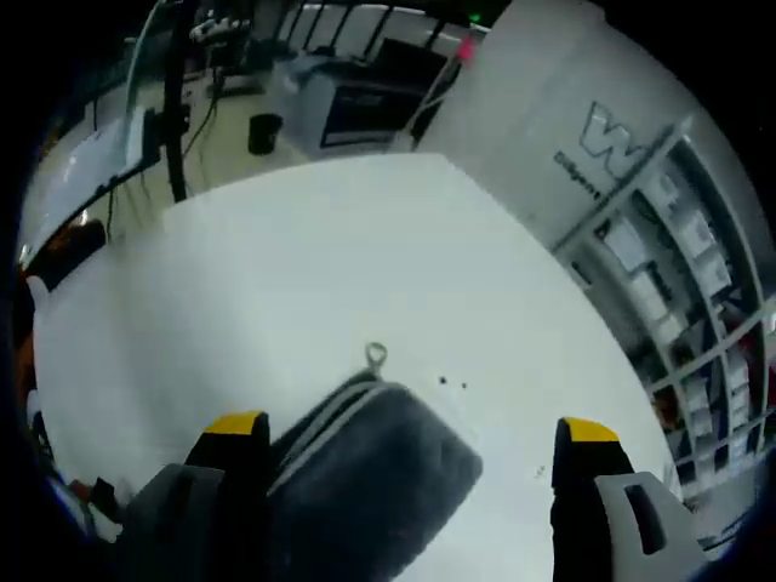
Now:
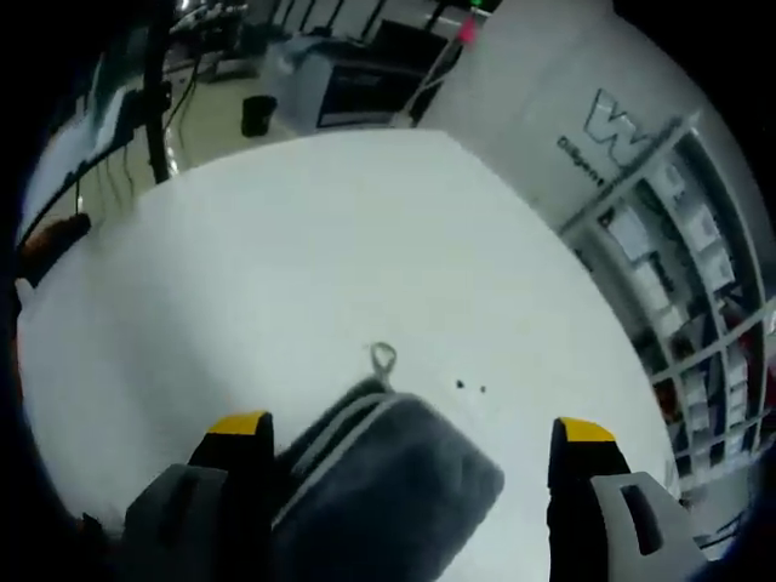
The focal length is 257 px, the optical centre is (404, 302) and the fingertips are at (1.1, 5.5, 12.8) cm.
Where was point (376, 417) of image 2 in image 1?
[364, 403]
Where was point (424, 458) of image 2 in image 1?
[409, 446]
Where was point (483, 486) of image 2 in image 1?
[462, 471]
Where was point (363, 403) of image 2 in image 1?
[353, 390]
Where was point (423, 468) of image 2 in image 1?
[407, 454]
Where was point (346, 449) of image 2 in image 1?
[334, 431]
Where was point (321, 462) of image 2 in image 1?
[312, 444]
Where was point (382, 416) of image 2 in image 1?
[369, 402]
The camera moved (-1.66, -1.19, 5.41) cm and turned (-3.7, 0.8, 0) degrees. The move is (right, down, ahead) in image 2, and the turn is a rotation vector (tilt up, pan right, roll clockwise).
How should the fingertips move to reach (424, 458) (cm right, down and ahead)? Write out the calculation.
Same point in image 1: (409, 446)
Lens distortion: too large to triangulate
Depth ≈ 18.2 cm
Right of the camera ≈ 1.7 cm
Down from the camera ≈ 12.8 cm
From the fingertips = (right, down, depth) − fingertips = (1.7, 12.8, 18.2) − (1.1, 5.5, 12.8) = (0.6, 7.3, 5.4) cm
If I closed now, would that point be between the fingertips? no
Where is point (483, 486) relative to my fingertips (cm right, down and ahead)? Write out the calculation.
Same point in image 1: (462, 471)
Lens distortion: too large to triangulate
Depth ≈ 19.1 cm
Right of the camera ≈ 7.5 cm
Down from the camera ≈ 17.6 cm
From the fingertips = (right, down, depth) − fingertips = (7.5, 17.6, 19.1) − (1.1, 5.5, 12.8) = (6.4, 12.1, 6.3) cm
If I closed now, would that point be between the fingertips? no
